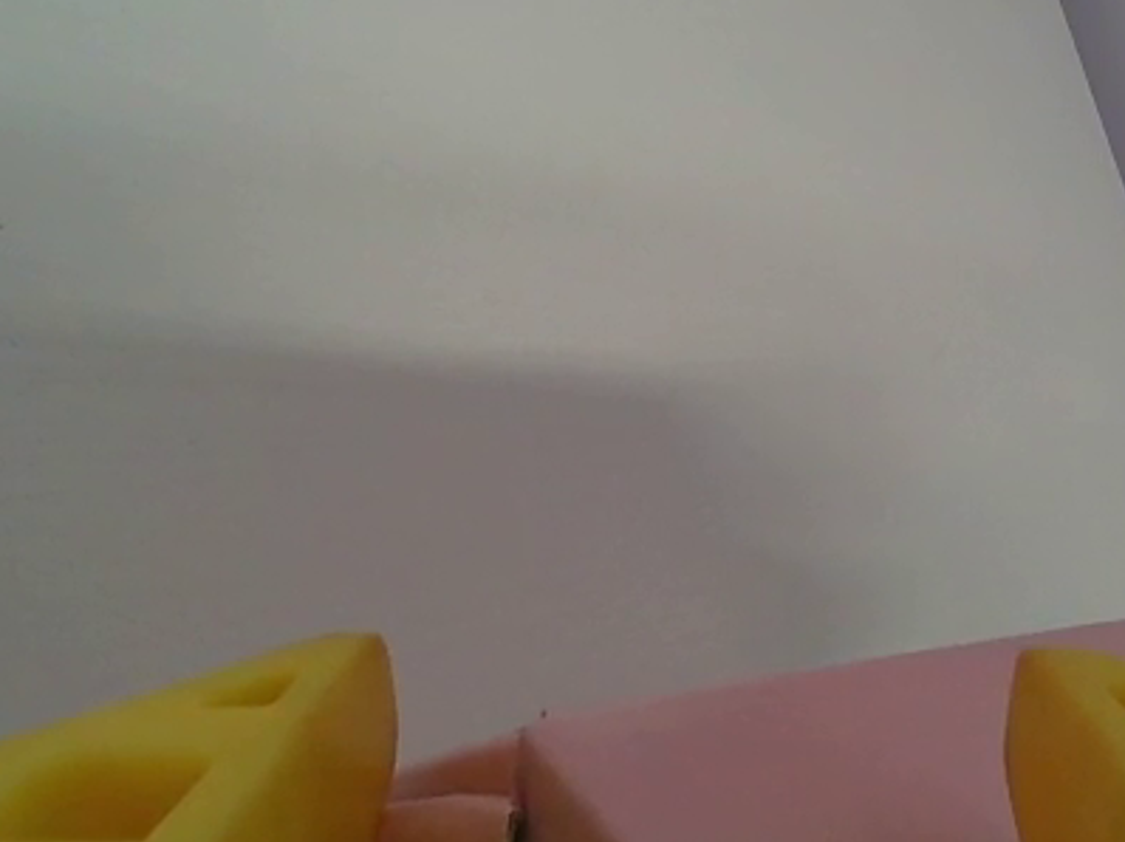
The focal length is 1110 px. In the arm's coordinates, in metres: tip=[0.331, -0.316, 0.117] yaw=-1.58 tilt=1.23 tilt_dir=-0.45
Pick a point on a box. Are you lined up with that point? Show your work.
Box: at (801, 815)
Where the gripper would land, going straight down: (630, 716)
Gap right in the picture ≈ 0.011 m
Gap up in the picture ≈ -0.008 m
Picture right, in the arm's axes = (cos(yaw), sin(yaw)) = (cos(-1.58), sin(-1.58)) = (-0.009, -1.000)
Picture up, in the arm's axes = (-sin(yaw), cos(yaw)) = (1.000, -0.009)
Move = gap right · picture right + gap up · picture up = 0.011 · (-0.009, -1.000) + (-0.008) · (1.000, -0.009) = (-0.008, -0.011) m
New position = tip + move = (0.331, -0.316) + (-0.008, -0.011) = (0.323, -0.327) m
Distance to move = √((-0.008)² + (-0.011)²) = 0.014 m
Lined up (within 0.02 m)? 0.014 < 0.02, so yes
